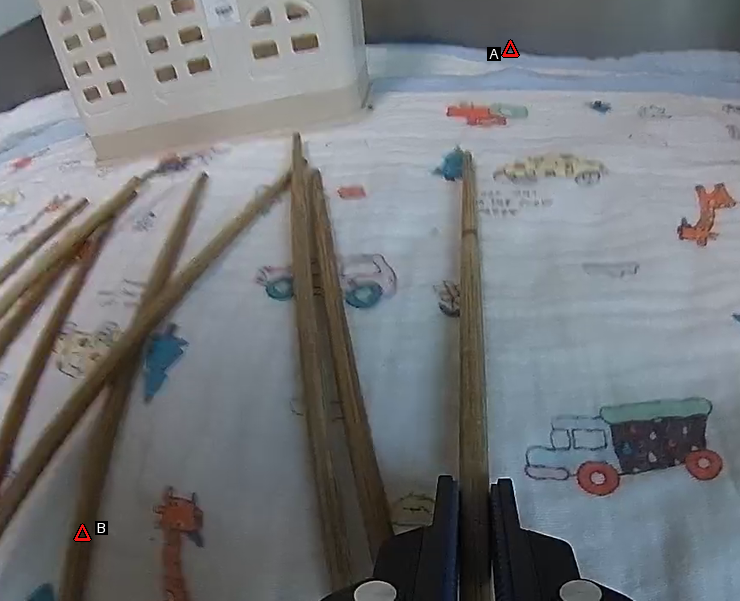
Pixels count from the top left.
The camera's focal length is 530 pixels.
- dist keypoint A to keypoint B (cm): 39
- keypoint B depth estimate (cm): 13
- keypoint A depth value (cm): 36
